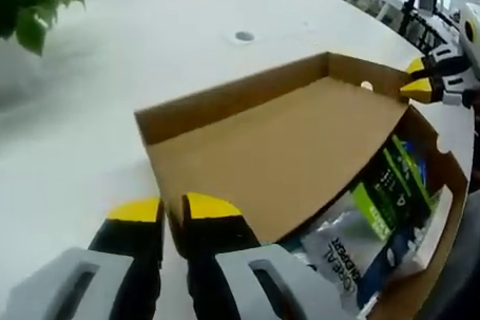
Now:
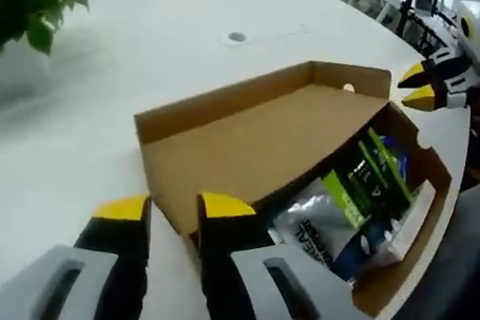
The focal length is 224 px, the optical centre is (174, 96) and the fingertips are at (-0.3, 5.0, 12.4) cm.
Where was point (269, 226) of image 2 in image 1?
[295, 246]
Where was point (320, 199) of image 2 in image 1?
[349, 214]
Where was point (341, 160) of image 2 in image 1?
[368, 171]
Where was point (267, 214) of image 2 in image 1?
[295, 235]
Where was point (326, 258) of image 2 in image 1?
[355, 275]
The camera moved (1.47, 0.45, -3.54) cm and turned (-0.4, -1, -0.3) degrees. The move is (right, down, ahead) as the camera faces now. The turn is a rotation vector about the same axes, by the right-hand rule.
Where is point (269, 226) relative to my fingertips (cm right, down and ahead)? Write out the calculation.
Match in image 1: (295, 246)
Lens distortion: too large to triangulate
Estimated depth ≈ 16.0 cm
Right of the camera ≈ 8.3 cm
Down from the camera ≈ 11.4 cm
Offset = (right, down, depth) - fingertips = (8.3, 11.4, 16.0) - (-0.3, 5.0, 12.4) = (8.6, 6.4, 3.6) cm
Between the fingers? no
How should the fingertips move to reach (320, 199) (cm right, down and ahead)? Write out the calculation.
Match in image 1: (349, 214)
Lens distortion: too large to triangulate
Estimated depth ≈ 16.2 cm
Right of the camera ≈ 13.7 cm
Down from the camera ≈ 9.7 cm
Offset = (right, down, depth) - fingertips = (13.7, 9.7, 16.2) - (-0.3, 5.0, 12.4) = (14.0, 4.7, 3.8) cm
Between the fingers? no
